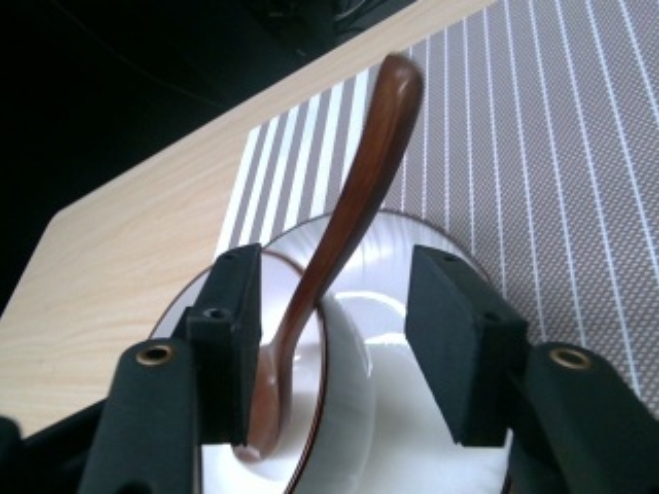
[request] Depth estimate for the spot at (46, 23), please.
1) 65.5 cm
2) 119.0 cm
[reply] 2) 119.0 cm
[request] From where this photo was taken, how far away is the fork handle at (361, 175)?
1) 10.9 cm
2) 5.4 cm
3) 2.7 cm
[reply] 1) 10.9 cm
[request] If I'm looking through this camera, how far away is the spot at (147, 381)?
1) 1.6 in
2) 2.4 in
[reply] 2) 2.4 in
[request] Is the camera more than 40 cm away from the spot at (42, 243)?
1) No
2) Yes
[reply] 2) Yes
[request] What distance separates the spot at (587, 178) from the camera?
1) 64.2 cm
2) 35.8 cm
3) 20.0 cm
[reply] 3) 20.0 cm
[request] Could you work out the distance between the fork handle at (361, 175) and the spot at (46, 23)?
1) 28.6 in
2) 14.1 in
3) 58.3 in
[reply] 3) 58.3 in
